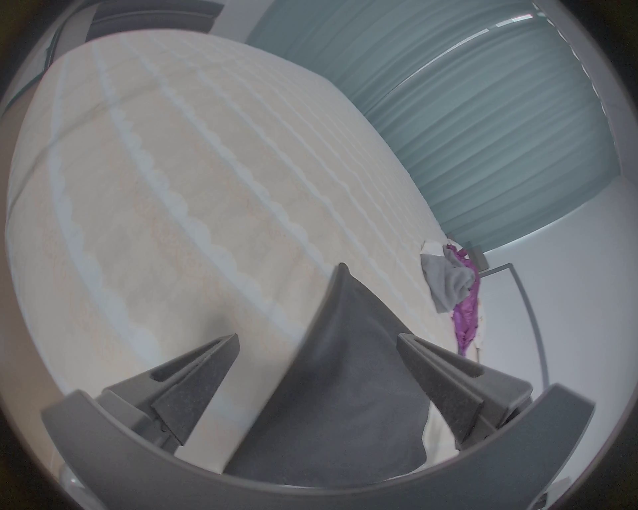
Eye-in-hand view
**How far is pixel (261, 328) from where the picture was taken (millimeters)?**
About 119 mm.

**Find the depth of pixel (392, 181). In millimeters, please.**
About 558 mm.

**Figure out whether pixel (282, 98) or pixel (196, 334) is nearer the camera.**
Pixel (196, 334).

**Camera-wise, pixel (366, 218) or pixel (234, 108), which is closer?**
Pixel (234, 108).

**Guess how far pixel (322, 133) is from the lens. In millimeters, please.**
About 318 mm.

